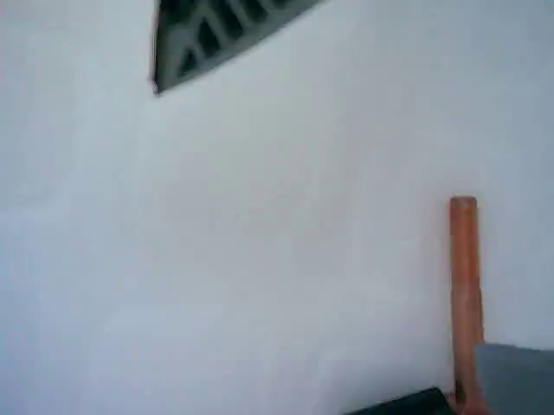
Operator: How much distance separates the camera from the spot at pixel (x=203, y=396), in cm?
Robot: 23.3
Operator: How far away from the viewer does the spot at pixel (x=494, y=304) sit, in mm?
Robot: 244
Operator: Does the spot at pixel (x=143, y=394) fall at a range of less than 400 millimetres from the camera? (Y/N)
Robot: Y
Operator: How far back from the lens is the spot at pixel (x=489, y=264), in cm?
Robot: 24.9
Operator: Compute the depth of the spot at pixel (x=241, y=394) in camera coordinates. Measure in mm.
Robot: 233
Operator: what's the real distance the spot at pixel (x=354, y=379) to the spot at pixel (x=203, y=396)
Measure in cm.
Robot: 9.0
